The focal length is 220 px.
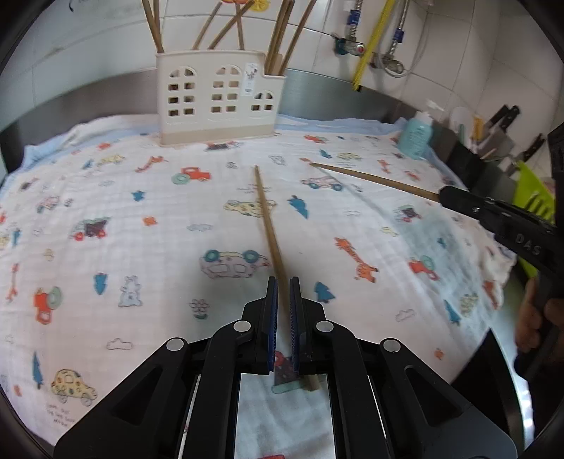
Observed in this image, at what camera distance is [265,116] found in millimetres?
313

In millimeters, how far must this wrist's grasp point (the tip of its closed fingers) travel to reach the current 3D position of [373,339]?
83

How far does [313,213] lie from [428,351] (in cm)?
17.6

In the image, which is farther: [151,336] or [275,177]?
[275,177]

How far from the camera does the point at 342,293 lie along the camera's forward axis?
6.44 inches

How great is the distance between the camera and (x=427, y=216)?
10.68 inches

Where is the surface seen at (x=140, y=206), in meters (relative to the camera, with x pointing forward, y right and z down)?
(0.185, -0.146, -0.023)

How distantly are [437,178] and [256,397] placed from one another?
53.1 centimetres

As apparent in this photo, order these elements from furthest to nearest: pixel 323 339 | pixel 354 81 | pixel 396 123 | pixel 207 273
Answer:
pixel 396 123, pixel 354 81, pixel 207 273, pixel 323 339

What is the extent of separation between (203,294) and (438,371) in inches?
7.98

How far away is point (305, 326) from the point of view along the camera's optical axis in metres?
0.08

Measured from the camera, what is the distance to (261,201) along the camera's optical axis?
0.723ft

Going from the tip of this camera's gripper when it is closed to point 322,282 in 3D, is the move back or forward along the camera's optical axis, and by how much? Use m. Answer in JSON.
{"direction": "forward", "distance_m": 0.037}

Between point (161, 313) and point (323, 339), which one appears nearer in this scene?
point (323, 339)

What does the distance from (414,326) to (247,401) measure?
0.14 metres

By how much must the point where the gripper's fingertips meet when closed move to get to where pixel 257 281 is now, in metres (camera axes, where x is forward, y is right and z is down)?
(0.028, -0.020, 0.005)

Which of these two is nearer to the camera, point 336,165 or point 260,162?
point 260,162

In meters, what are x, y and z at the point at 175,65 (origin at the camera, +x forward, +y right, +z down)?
(0.190, -0.137, -0.204)

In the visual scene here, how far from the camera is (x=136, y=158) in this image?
0.24 metres

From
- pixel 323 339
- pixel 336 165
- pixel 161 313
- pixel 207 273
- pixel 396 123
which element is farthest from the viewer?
pixel 396 123

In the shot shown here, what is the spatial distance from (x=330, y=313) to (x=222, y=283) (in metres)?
0.08

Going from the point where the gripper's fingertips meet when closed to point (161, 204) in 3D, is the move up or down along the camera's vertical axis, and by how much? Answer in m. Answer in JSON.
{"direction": "up", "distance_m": 0.058}

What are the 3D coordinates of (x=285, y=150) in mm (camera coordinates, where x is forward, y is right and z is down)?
(316, 1, -118)

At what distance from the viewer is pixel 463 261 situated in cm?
22.0

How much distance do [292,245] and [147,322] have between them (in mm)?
133

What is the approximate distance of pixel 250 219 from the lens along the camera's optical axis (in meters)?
0.20

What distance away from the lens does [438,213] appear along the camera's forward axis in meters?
0.29
